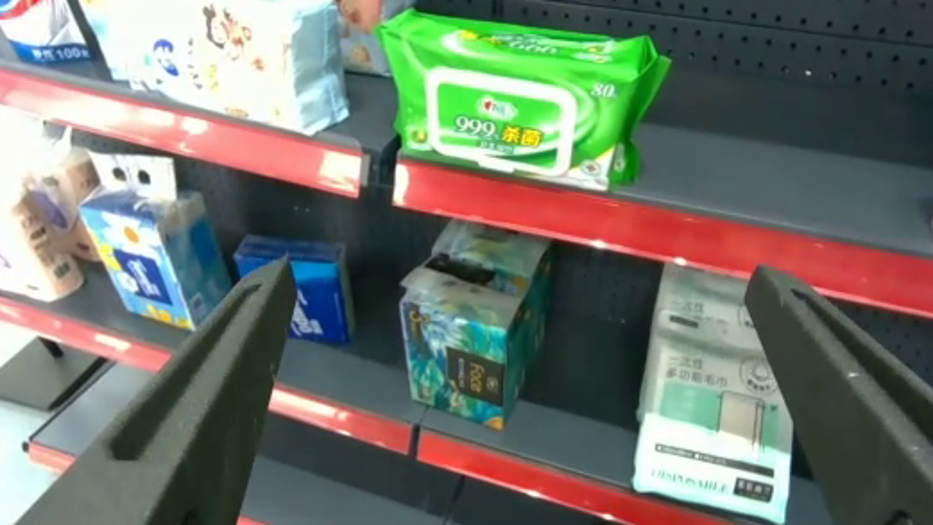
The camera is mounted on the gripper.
the depth move for the teal box at (153, 235) to reach the green wipes pack at (523, 99), relative to the camera, is closer
Centring the teal box at (153, 235) horizontally in the photo means moving it to the right.
Toward the teal box at (153, 235), the green wipes pack at (523, 99) must move in the image in this vertical direction: down.
Pushing the white-green pack at (715, 441) to the green wipes pack at (523, 99) moves it, in depth from the camera, closer
